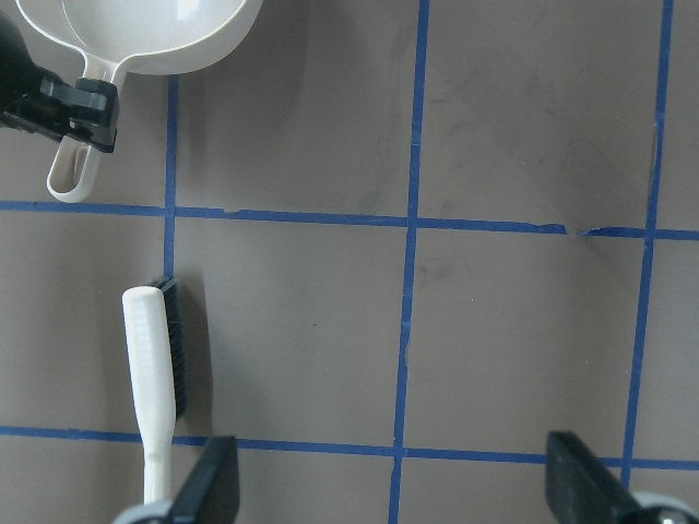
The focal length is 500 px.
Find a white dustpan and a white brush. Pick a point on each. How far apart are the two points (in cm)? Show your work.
White dustpan: at (151, 37), depth ≈ 49.2 cm
White brush: at (144, 305), depth ≈ 45.9 cm
Difference across the image ≈ 25.9 cm
Depth difference = 49.2 - 45.9 = 3.3 cm
Distance = √(difference across the image² + depth difference²) = √(25.9² + 3.3²) = 26.1 cm
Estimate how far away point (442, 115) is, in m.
0.50
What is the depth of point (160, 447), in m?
0.47
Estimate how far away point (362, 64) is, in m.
0.49
